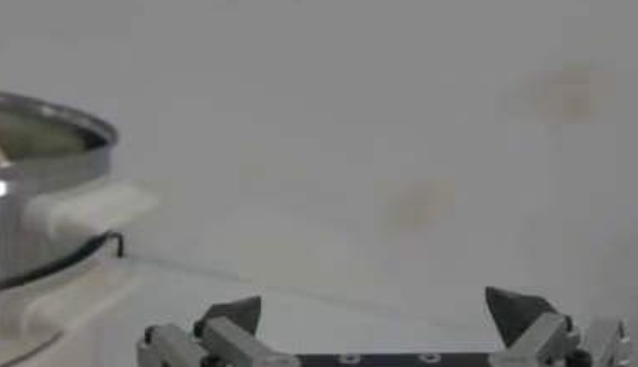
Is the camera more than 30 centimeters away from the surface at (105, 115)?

Yep.

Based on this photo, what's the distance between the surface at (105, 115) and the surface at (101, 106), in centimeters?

About 1.1 centimeters.

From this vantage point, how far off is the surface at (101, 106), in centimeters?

About 70.7 centimeters.

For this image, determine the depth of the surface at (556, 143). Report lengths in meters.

About 0.632 meters.

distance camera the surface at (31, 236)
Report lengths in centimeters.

About 33.0 centimeters.

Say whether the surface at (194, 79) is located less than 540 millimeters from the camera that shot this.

Nope.

